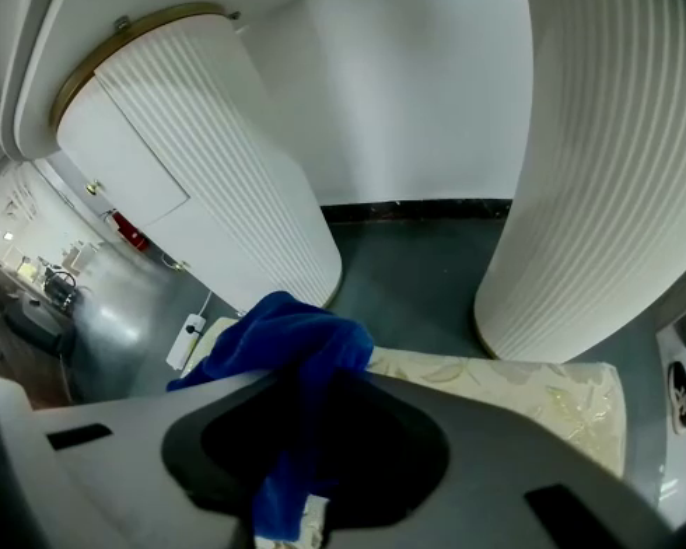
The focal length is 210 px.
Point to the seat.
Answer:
(515, 395)

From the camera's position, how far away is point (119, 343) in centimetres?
81.0

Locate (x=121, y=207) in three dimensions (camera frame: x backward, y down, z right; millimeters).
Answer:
(-239, -114, -385)

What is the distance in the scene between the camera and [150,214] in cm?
25.6

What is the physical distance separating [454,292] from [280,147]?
0.585 metres

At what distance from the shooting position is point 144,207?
0.243 metres

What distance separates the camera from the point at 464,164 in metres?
0.568

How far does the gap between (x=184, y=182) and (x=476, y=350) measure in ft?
2.320

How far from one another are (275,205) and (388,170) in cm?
44.2

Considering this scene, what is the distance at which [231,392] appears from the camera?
7.1 cm

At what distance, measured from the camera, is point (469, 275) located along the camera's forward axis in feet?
2.008

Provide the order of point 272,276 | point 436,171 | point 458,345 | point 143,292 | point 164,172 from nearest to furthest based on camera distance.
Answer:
point 164,172
point 272,276
point 458,345
point 436,171
point 143,292

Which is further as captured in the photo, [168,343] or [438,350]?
[168,343]

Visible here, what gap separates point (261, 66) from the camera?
0.408 meters

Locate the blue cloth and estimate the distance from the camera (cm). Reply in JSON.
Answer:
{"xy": [294, 348], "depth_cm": 10.3}

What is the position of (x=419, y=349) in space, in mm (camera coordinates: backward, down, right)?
(-541, 196, 203)

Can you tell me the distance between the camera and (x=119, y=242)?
1.834m

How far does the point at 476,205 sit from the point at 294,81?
0.696 m
